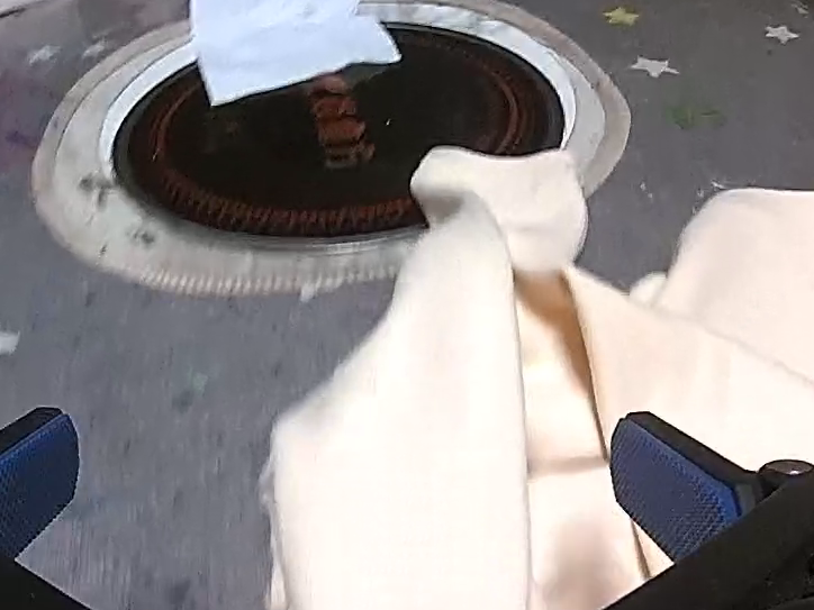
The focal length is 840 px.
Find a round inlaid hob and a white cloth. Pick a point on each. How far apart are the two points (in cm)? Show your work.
Round inlaid hob: at (342, 144), depth ~ 42.0 cm
White cloth: at (287, 32), depth ~ 52.4 cm
Gap across the image ~ 8.9 cm
Depth gap = 52.4 - 42.0 = 10.4 cm
Distance = sqrt(gap across the image**2 + depth gap**2) = sqrt(8.9**2 + 10.4**2) = 13.7 cm
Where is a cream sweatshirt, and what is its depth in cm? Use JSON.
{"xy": [701, 357], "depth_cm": 22.6}
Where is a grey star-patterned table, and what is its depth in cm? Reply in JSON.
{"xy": [162, 345], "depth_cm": 30.6}
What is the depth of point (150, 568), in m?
0.226
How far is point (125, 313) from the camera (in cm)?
32.3
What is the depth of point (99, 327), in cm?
31.8
